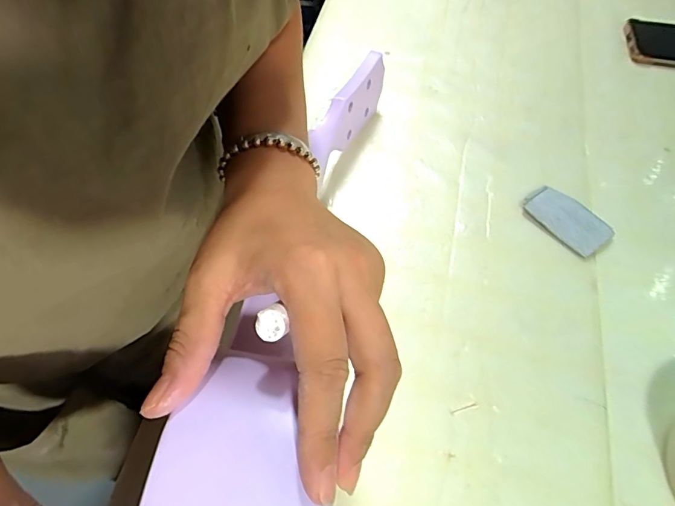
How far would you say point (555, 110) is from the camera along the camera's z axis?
46.8 centimetres

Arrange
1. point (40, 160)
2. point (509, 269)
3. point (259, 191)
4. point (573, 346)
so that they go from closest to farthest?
point (40, 160)
point (259, 191)
point (573, 346)
point (509, 269)

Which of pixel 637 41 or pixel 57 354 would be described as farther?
pixel 637 41

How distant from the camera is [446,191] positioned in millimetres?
404

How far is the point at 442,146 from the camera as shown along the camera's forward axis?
42.8 centimetres

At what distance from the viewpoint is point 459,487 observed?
0.922 feet

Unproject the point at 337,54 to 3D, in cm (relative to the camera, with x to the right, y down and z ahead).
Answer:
(0.0, -25.6, 54.1)

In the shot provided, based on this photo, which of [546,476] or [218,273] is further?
[546,476]

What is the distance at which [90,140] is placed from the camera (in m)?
0.126

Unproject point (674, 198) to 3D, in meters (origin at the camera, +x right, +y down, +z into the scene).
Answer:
(0.399, -0.064, 0.498)

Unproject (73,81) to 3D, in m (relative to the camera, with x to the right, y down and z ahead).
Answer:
(-0.075, -0.048, 0.119)

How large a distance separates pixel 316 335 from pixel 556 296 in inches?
10.93

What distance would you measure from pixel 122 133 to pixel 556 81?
0.545 metres

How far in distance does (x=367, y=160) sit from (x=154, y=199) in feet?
0.983

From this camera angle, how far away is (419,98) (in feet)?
1.558

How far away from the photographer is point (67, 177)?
12.6cm

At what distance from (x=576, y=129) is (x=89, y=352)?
0.474 meters

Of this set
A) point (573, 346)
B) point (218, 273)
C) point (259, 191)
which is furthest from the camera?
point (573, 346)

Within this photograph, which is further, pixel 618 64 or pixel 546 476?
pixel 618 64

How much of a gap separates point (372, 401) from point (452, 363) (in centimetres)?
18.5

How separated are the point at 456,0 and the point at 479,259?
400 mm

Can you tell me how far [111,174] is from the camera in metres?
0.134

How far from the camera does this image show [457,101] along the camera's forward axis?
463 millimetres
